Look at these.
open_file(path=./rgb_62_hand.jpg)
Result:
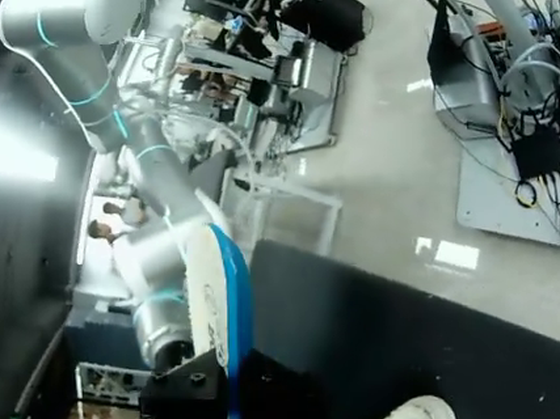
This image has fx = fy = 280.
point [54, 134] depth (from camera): 283 cm
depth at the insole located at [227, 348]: 9 cm
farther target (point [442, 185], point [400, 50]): Point [400, 50]
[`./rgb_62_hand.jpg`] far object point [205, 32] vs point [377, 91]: Point [205, 32]
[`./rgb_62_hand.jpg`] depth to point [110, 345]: 145 cm
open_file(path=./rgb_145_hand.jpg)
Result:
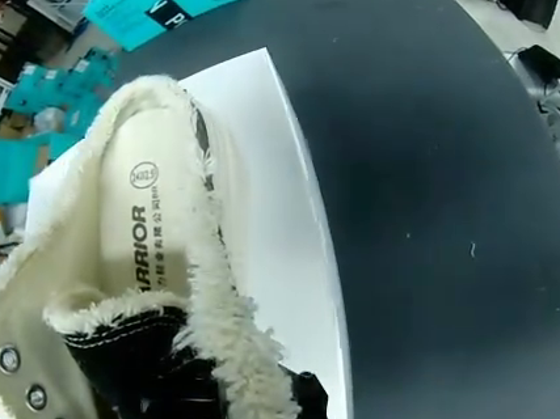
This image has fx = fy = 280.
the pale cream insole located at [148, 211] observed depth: 10 cm
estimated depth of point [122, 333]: 6 cm
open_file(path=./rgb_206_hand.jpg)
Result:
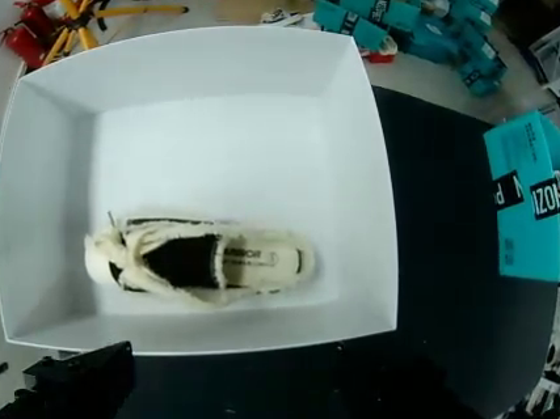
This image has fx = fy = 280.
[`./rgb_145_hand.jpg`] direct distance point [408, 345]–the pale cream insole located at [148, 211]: 25 cm
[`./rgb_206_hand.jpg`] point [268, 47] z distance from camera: 27 cm
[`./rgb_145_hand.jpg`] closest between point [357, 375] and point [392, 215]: Point [357, 375]
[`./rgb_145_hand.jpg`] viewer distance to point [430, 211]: 25 cm
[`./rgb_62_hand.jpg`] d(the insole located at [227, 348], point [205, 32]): 433 cm
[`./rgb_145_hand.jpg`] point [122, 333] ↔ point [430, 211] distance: 28 cm
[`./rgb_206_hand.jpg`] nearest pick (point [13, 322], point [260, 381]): Point [13, 322]
